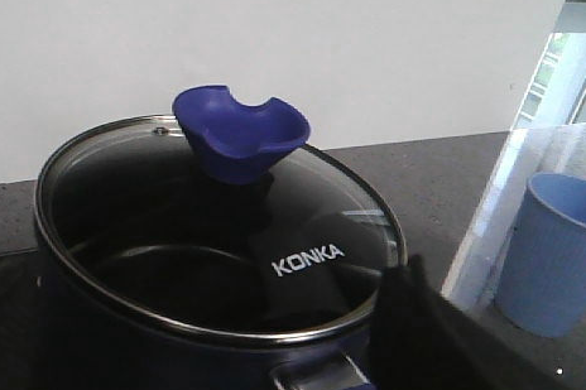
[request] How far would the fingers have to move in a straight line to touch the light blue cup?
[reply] The distance separating the light blue cup from the fingertips is 16.1 inches.
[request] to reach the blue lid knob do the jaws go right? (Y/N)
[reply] Y.
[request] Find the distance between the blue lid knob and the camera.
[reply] Along the camera's viewing axis, the blue lid knob is 10.9 inches out.
